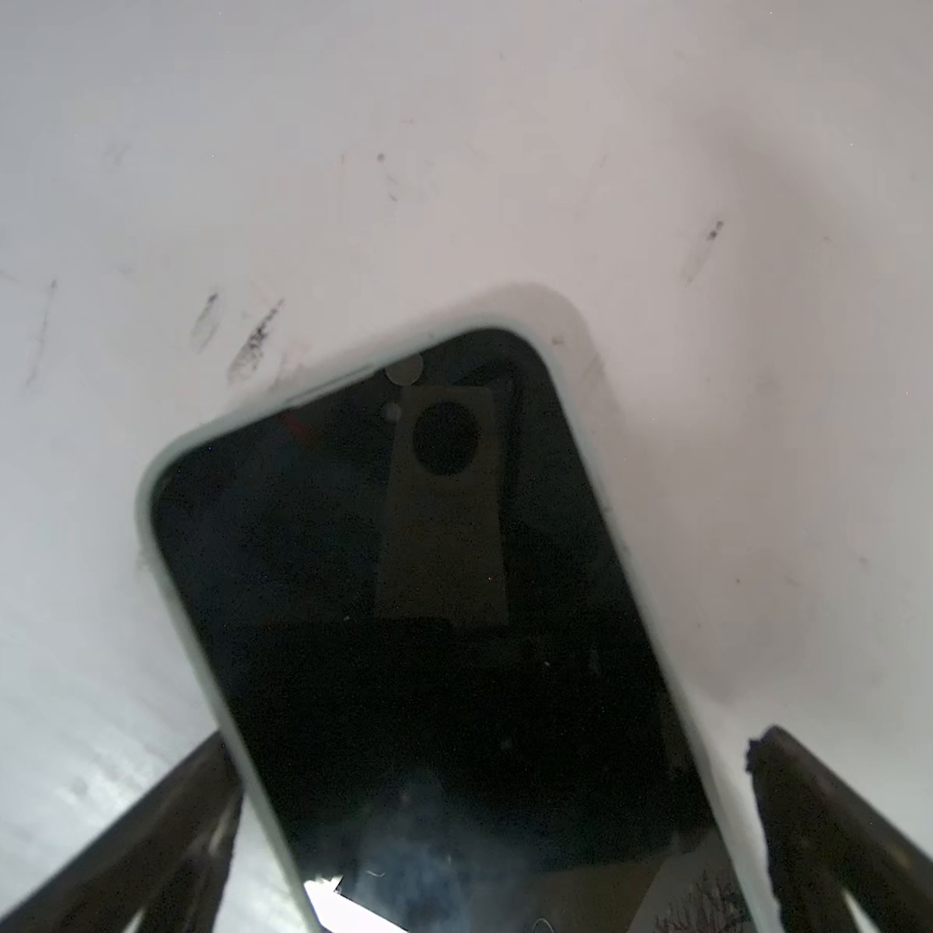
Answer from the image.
- Please report the distance between the fingertips and the cased phone seen at (439,606).
- 28 mm
